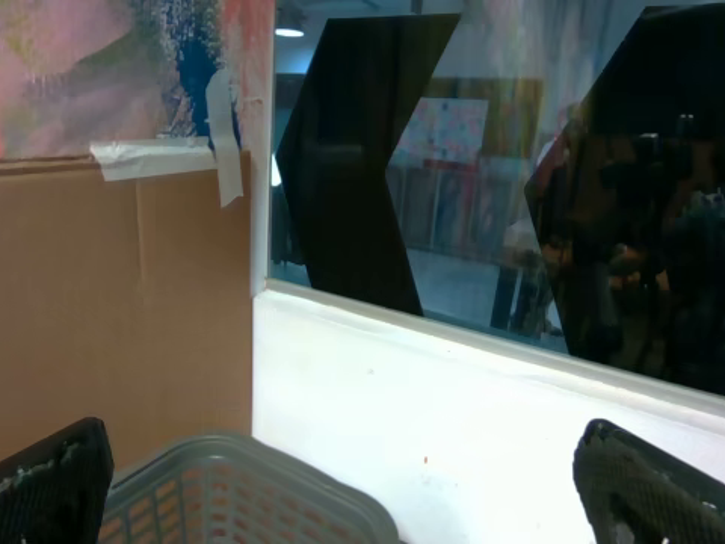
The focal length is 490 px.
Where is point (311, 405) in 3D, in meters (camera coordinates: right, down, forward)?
(-0.089, 0.233, 0.851)

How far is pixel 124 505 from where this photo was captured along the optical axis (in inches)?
20.13

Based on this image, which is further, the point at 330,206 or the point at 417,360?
the point at 330,206

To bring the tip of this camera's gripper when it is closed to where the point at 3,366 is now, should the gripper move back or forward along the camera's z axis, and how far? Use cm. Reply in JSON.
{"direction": "forward", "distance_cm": 40.8}

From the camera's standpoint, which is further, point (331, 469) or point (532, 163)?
point (331, 469)

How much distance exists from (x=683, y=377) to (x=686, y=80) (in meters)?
0.347

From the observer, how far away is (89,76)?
528 millimetres

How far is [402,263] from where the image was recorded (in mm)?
754

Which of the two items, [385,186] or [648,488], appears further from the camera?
[385,186]

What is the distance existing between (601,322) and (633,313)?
38 millimetres

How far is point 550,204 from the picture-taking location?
2.098 feet

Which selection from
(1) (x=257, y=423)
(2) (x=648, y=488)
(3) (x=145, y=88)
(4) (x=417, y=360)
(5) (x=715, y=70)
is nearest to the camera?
(2) (x=648, y=488)

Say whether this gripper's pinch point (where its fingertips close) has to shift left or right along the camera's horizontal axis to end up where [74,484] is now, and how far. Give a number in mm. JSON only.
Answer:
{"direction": "left", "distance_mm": 46}

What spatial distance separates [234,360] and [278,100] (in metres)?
0.443

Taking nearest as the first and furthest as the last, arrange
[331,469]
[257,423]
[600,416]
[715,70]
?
1. [715,70]
2. [600,416]
3. [331,469]
4. [257,423]

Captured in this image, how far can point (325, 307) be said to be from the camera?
0.812 metres

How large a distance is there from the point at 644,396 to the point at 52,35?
785 mm

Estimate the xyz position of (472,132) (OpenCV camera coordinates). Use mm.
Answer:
(146, -187, 665)

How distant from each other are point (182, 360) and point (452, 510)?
0.473 meters

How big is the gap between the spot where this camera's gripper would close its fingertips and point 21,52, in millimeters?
556

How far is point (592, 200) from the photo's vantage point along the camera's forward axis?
616mm

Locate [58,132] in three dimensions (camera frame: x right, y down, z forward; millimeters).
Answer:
(-328, -150, 510)

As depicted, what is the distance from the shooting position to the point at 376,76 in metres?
0.710

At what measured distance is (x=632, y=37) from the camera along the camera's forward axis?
561 mm

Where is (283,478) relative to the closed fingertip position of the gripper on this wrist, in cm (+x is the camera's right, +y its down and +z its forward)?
(-8.5, 20.0, 45.7)

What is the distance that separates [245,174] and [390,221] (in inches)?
9.55

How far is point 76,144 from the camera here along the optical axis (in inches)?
20.81
